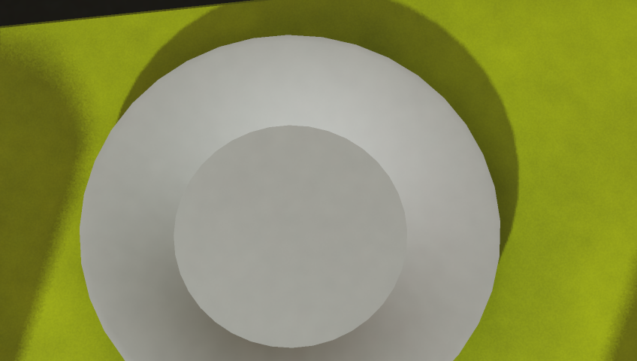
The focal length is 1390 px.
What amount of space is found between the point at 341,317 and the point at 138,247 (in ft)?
0.290

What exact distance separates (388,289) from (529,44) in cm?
13.1

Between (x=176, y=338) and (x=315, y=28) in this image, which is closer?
(x=176, y=338)

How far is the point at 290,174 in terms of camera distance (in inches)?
23.35

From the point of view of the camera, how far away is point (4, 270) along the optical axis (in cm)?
58.2

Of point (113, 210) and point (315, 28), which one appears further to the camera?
point (315, 28)

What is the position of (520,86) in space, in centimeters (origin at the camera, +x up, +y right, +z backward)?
(4.1, 8.9, -61.2)

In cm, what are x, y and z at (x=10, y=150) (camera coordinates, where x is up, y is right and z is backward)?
(1.3, -13.2, -60.1)

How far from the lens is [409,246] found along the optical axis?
0.582 metres

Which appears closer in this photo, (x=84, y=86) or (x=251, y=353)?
(x=251, y=353)

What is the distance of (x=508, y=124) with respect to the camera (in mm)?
606

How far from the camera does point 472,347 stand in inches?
22.51

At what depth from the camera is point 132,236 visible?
1.890 ft

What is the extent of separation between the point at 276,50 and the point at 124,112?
72mm

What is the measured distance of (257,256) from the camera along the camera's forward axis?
580 millimetres

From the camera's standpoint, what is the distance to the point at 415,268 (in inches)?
22.69

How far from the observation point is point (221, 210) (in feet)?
1.927

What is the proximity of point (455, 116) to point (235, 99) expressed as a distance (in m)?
0.094

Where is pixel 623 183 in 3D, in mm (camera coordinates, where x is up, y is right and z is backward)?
(-1, 130, -597)

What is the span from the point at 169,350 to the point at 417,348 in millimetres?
99

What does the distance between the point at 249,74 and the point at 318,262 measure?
0.286 feet
